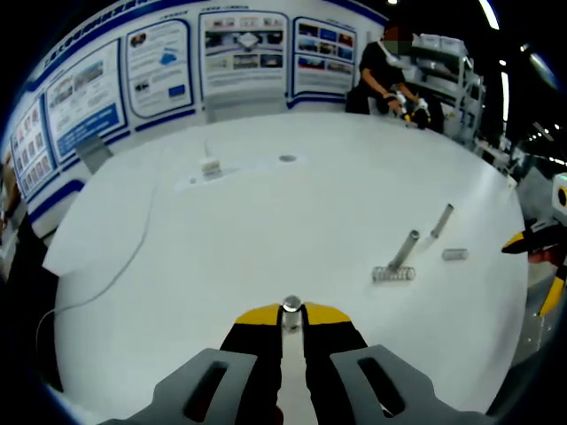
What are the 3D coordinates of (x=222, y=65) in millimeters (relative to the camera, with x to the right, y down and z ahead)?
(-637, -1508, 1347)

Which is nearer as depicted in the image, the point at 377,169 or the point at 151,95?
the point at 377,169

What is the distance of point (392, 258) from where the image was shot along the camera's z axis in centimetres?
20.1

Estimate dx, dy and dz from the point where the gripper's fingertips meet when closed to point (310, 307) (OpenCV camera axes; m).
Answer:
(0.010, -0.006, -0.017)

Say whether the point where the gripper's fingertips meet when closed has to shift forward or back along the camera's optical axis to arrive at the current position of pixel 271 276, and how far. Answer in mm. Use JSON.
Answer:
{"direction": "forward", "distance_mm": 72}

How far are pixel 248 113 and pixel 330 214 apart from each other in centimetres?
81.6

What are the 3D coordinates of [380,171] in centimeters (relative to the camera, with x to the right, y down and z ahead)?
(21.4, -10.4, 38.2)

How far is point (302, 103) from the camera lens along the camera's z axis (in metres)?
1.992

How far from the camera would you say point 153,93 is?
1.189m

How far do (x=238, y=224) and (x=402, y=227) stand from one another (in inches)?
9.41

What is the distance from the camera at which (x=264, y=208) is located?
27.3 cm

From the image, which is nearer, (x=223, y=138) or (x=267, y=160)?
(x=267, y=160)

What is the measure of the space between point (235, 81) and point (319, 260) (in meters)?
2.033

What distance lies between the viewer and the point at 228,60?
1331 millimetres

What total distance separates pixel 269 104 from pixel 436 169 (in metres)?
0.821

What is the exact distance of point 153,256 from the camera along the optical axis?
0.198 metres

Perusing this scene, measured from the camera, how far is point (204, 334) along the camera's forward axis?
0.443 feet

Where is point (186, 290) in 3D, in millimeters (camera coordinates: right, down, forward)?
(-106, 78, 168)

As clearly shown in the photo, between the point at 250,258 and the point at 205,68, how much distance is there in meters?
2.002

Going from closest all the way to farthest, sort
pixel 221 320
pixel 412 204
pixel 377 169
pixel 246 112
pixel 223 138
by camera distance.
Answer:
pixel 221 320 → pixel 412 204 → pixel 377 169 → pixel 223 138 → pixel 246 112

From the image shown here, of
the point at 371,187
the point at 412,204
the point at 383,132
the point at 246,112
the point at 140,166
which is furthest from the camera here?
the point at 246,112

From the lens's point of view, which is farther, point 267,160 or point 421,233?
point 267,160

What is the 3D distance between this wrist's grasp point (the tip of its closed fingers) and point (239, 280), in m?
0.086

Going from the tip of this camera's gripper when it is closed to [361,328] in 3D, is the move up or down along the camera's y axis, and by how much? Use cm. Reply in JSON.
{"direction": "down", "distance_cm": 4.5}

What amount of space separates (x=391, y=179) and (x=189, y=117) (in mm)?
1953

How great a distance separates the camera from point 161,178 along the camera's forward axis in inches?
14.06

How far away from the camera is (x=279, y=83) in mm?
1725
